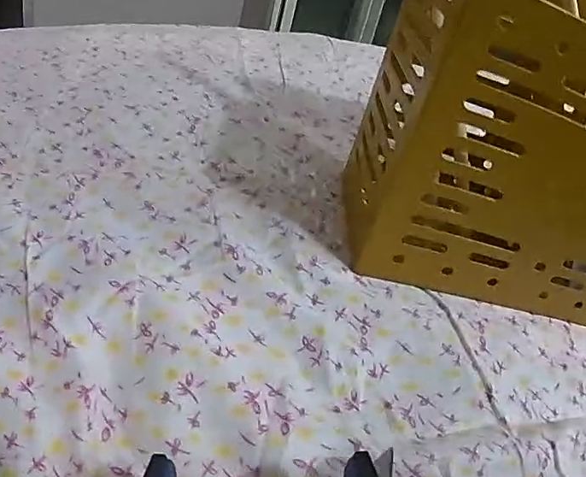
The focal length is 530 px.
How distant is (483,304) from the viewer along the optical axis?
230 mm

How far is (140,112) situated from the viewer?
0.273 meters

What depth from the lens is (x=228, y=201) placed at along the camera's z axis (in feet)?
0.760

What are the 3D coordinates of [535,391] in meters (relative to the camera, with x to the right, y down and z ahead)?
(0.101, 0.058, 0.195)

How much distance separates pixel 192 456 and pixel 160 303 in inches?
2.31

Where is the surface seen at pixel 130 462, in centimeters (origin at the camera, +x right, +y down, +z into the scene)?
(-4.6, 6.3, 13.6)

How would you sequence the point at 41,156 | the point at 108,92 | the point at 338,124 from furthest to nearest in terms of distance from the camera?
the point at 338,124 > the point at 108,92 > the point at 41,156

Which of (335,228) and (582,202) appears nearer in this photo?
(582,202)

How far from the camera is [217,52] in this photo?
14.07 inches

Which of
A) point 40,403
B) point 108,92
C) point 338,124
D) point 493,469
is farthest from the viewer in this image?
point 338,124

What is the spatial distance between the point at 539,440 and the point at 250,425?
112mm

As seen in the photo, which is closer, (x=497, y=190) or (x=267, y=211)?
(x=497, y=190)

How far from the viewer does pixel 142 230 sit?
20.6cm

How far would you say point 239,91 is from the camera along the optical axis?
1.036ft

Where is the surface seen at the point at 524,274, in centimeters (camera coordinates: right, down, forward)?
(10.3, 1.3, 22.0)

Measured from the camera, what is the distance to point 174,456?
14.1cm

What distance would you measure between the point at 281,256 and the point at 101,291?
74 mm

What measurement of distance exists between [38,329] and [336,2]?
4.549ft

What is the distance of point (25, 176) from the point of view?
8.51 inches

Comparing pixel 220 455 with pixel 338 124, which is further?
pixel 338 124

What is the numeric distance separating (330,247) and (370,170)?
3.8 cm

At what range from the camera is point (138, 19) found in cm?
101.4

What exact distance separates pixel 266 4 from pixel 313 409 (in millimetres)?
1206
